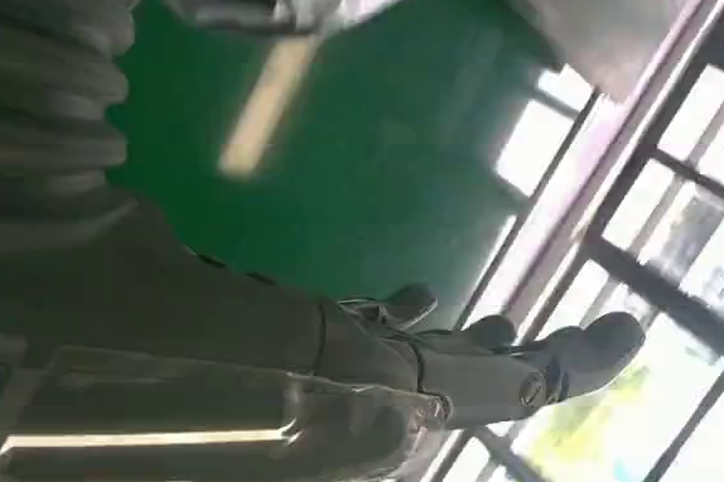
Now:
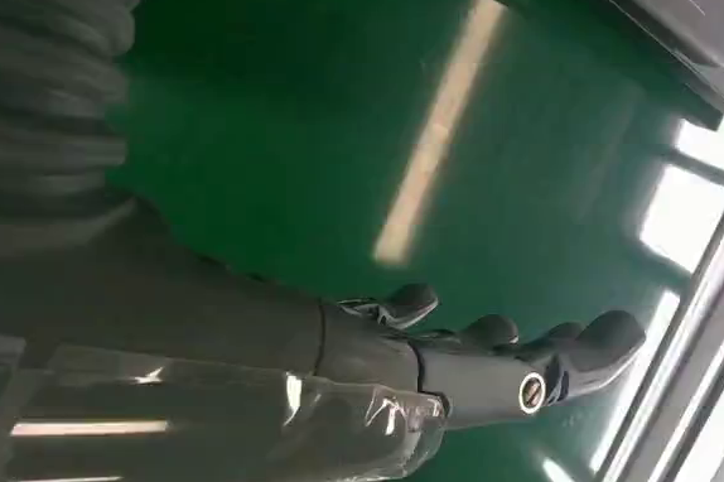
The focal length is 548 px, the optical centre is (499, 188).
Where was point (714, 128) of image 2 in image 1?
[558, 72]
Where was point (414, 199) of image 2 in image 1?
[262, 115]
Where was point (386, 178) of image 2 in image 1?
[234, 92]
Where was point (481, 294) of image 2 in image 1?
[327, 208]
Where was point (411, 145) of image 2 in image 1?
[260, 63]
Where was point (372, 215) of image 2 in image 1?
[218, 126]
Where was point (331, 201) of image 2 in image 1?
[175, 109]
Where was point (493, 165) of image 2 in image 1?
[343, 89]
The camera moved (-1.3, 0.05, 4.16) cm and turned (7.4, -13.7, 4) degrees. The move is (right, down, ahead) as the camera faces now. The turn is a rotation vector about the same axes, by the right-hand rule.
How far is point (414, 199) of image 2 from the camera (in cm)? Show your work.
Same point in image 1: (262, 115)
Lens distortion: small
Corrected for the turn = (262, 115) rotated by (-7.4, 13.7, -4) degrees = (405, 200)
Parallax in x = 405 - 414 = -9 px, too small to triangulate
Depth ≈ 30.4 cm
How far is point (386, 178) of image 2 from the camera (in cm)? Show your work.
Same point in image 1: (234, 92)
Lens distortion: small
Corrected for the turn = (234, 92) rotated by (-7.4, 13.7, -4) degrees = (381, 181)
Parallax in x = 381 - 386 = -5 px, too small to triangulate
Depth ≈ 28.6 cm
